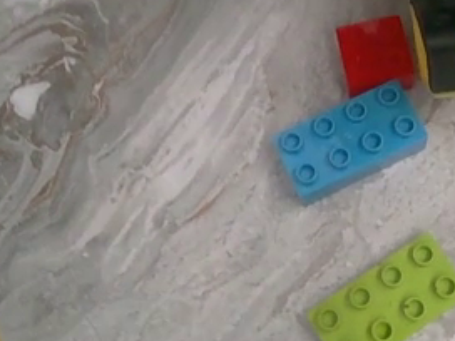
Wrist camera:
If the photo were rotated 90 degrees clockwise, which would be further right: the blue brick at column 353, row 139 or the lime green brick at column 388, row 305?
The blue brick

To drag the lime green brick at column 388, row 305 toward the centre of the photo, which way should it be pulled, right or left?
Left

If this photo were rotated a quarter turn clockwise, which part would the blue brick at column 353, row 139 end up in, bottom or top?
Bottom

